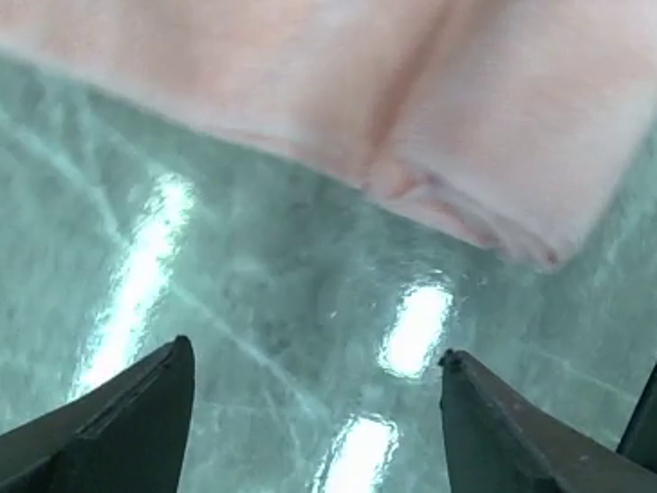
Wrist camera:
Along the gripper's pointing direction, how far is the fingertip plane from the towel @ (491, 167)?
About 0.077 m

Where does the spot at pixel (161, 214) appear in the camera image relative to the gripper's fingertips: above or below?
Above

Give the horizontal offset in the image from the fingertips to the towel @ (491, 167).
Right by 0.048 m

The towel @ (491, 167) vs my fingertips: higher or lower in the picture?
Higher

